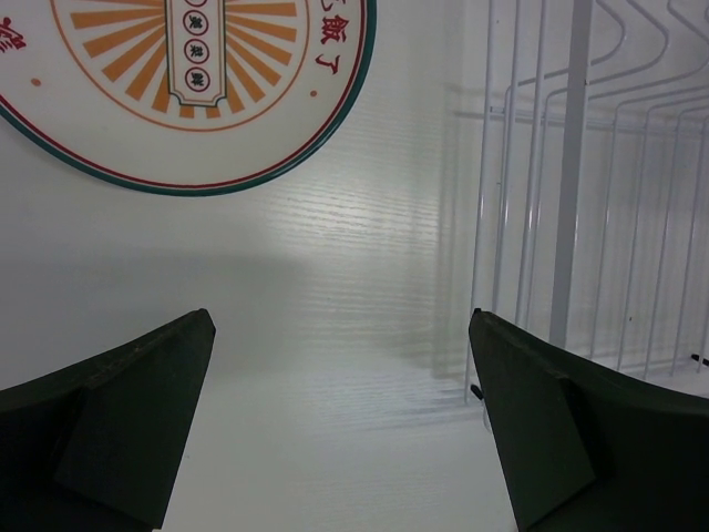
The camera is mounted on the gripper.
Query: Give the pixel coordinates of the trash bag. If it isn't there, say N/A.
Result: N/A
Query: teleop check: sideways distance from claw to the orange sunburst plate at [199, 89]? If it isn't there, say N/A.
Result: left 77 millimetres
